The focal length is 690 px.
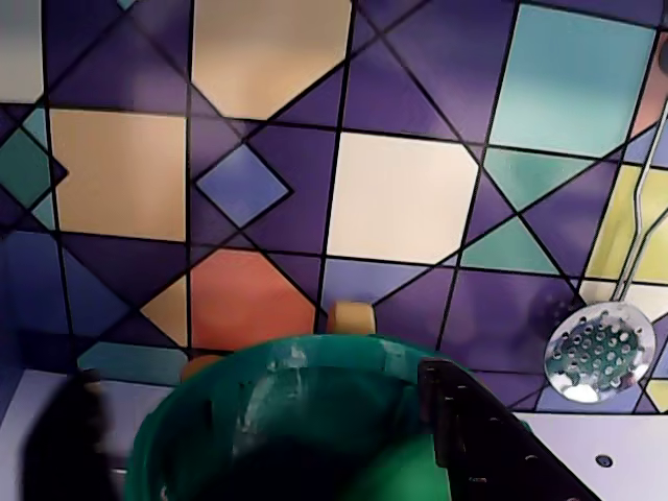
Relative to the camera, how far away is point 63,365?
538mm

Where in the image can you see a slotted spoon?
[601,354]

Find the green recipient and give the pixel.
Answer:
(312, 364)

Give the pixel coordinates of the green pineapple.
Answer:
[401,472]
